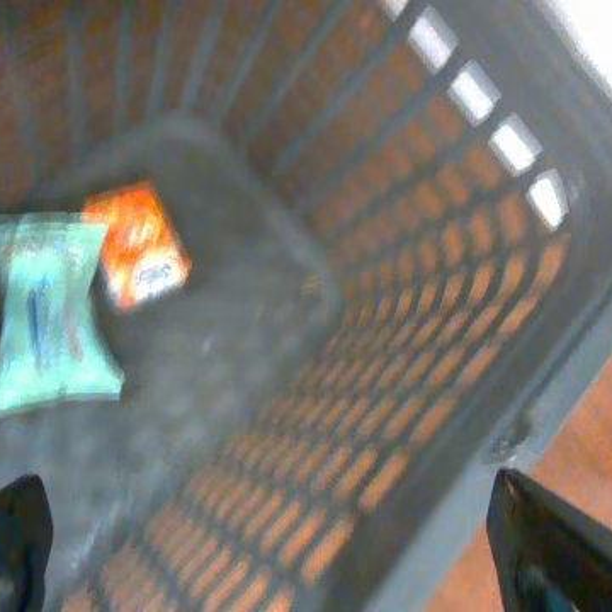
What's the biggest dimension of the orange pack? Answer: It's 8.6 cm long.
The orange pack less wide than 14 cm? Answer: yes
